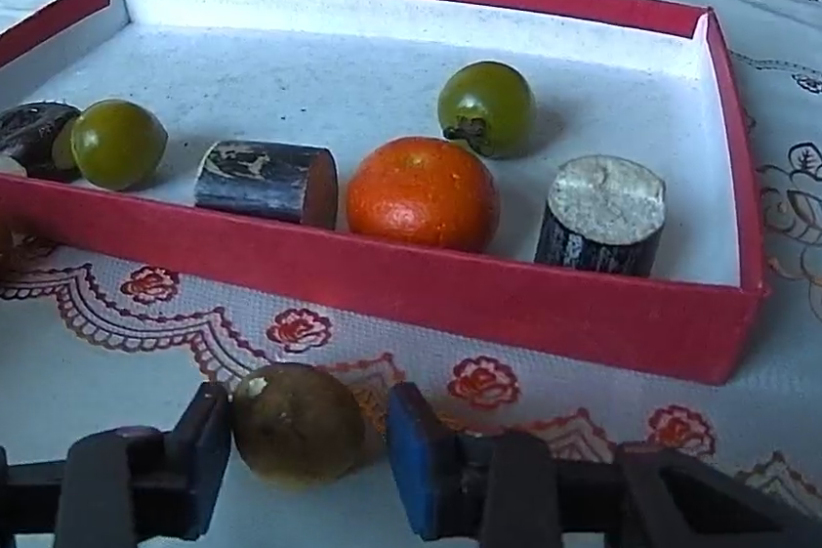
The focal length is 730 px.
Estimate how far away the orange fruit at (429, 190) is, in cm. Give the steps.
Real size: about 4.2 cm
Edge pixels: (350, 180), (498, 200)
Apparent size = sqrt((498 - 350)^2 + (200 - 180)^2) = 149 px
Depth = focal length * real size / apparent size = 730 * 4.2 / 149 = 20.6 cm
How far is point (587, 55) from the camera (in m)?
0.307
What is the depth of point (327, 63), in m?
0.329
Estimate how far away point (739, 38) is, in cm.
33.6
